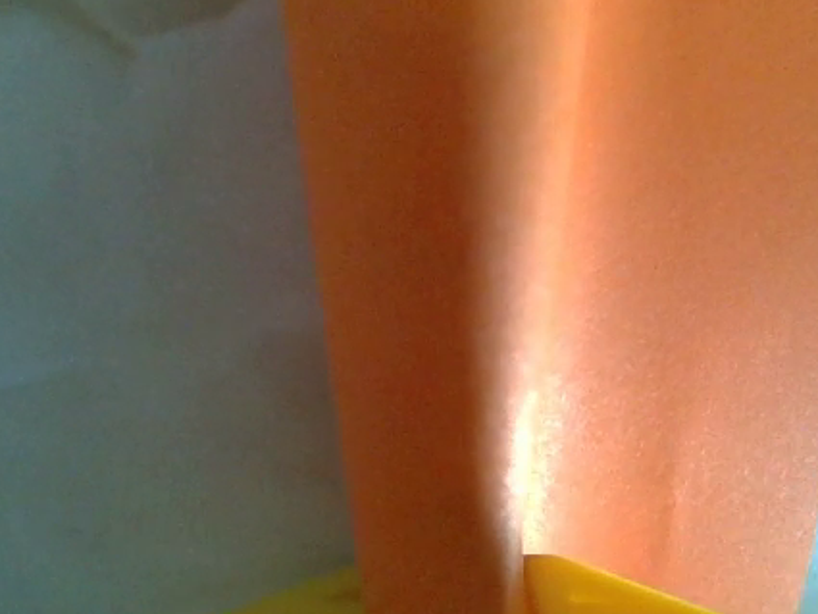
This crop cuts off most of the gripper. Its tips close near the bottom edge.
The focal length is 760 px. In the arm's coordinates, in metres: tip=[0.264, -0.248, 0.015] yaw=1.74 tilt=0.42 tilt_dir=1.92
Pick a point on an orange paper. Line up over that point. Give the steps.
Orange paper: pixel (632, 231)
Spot straight below the gripper: (463, 578)
Offset right in the picture ≈ 0.018 m
Offset up in the picture ≈ 0.045 m
Picture right, in the arm's axes = (cos(yaw), sin(yaw)) = (cos(1.74), sin(1.74)) = (-0.168, 0.986)
Picture up, in the arm's axes = (-sin(yaw), cos(yaw)) = (-0.986, -0.168)
Move = offset right × picture right + offset up × picture up = 0.018 × (-0.168, 0.986) + 0.045 × (-0.986, -0.168) = (-0.047, 0.010) m
Target = tip + move = (0.264, -0.248) + (-0.047, 0.010) = (0.217, -0.238) m
Length of the move = √((-0.047)² + 0.010²) = 0.048 m
Lined up before moving (within 0.02 m)? 0.048 ≥ 0.02, so no
